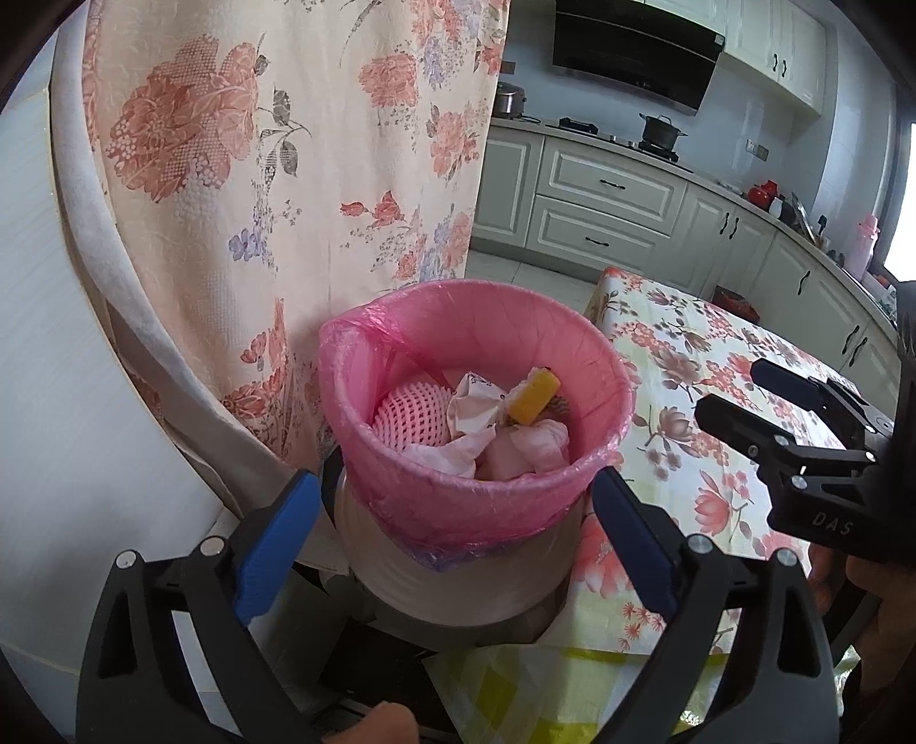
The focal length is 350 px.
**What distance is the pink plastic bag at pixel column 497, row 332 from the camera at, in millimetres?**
387mm

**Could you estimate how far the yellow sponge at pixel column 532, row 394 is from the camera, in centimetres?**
31.7cm

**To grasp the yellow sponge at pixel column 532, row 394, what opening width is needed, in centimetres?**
3.2cm

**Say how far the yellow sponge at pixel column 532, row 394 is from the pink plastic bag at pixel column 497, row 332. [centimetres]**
9.8cm

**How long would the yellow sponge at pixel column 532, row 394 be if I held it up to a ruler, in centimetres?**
5.7cm

